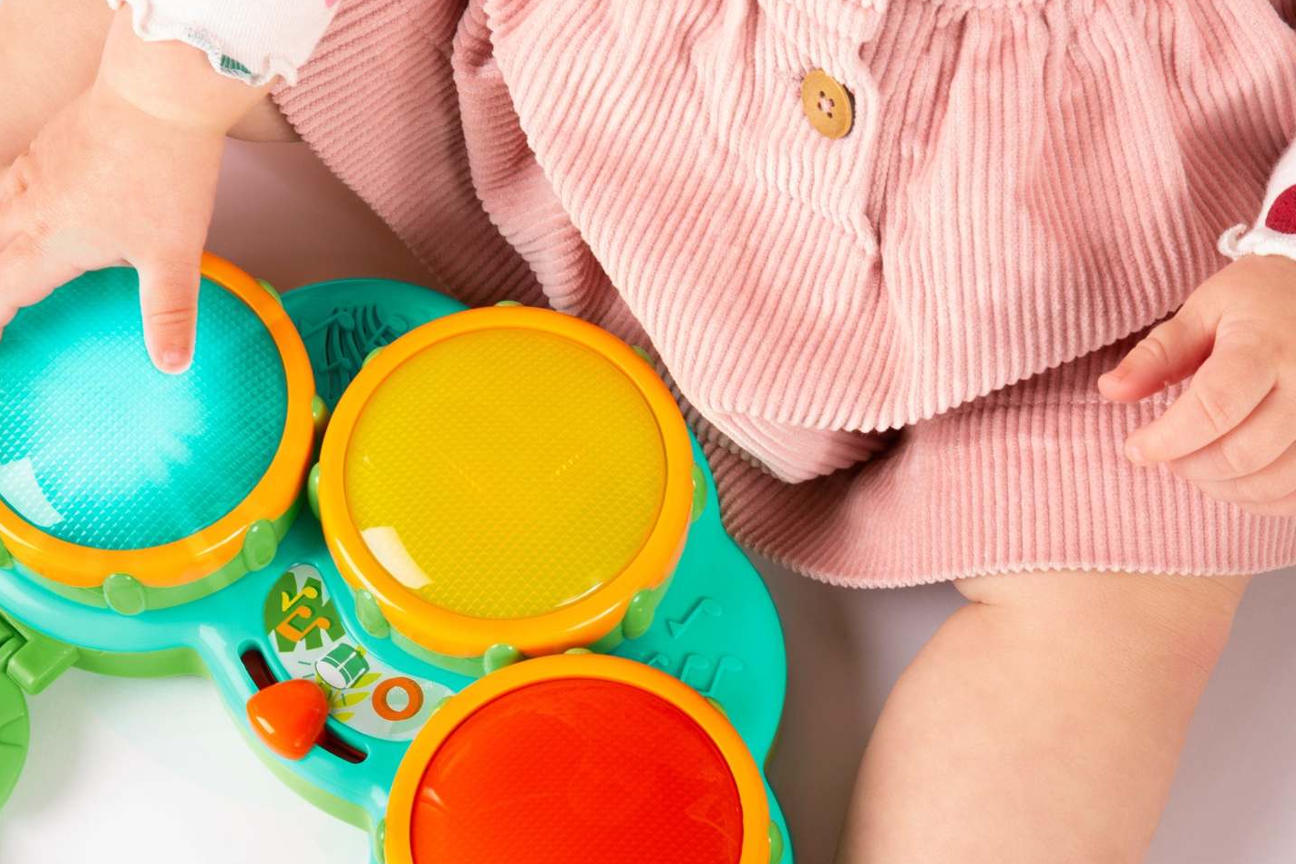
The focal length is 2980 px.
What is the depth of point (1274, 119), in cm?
70.1
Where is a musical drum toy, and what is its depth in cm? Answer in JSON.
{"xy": [375, 675], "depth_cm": 76.0}
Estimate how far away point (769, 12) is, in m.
0.71
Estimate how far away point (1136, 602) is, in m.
0.73
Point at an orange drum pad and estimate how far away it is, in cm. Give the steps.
Position in the image: (580, 838)
Opposite edges: (385, 857), (766, 819)
Apparent size = √((766 - 385)² + (857 - 819)²) = 383 px
Real size ≈ 9.1 cm
Distance = focal length · real size / apparent size = 2980 · 9.1 / 383 = 70.8 cm
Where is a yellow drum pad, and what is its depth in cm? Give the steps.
Position in the image: (507, 481)
Opposite edges: (320, 504), (690, 459)
Apparent size = √((690 - 320)² + (504 - 459)²) = 373 px
Real size ≈ 9.3 cm
Distance = focal length · real size / apparent size = 2980 · 9.3 / 373 = 74.3 cm
